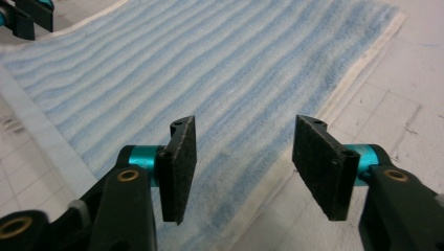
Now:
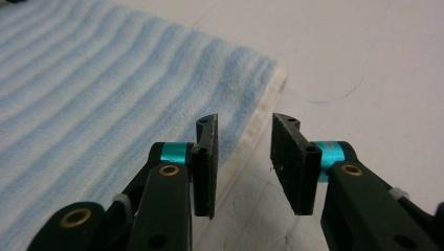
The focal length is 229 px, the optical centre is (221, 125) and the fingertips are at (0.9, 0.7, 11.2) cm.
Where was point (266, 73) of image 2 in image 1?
[380, 25]
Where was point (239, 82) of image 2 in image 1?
[352, 36]
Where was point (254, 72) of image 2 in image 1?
[371, 23]
